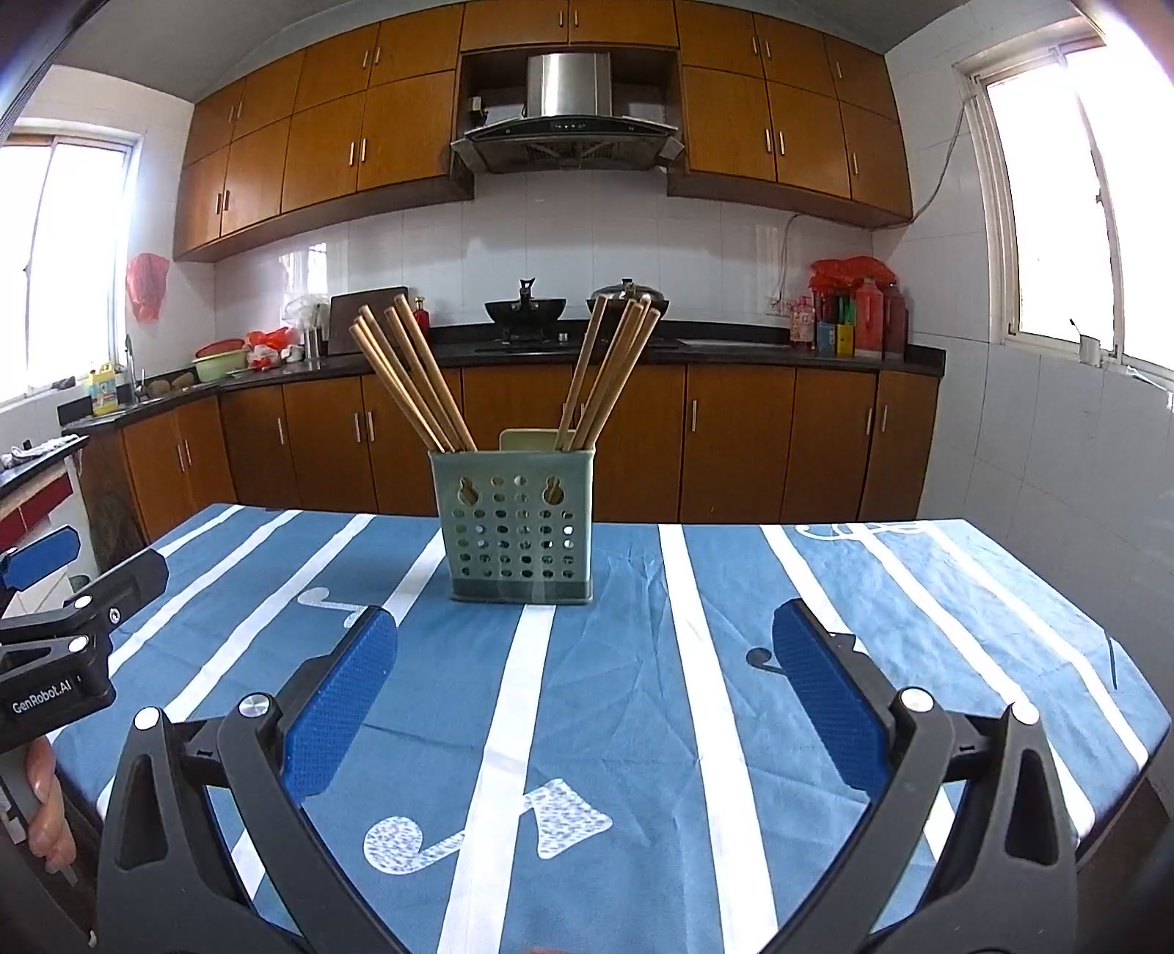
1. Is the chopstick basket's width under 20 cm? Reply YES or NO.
YES
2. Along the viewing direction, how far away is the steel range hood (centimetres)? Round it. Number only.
130
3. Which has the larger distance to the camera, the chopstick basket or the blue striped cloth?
chopstick basket
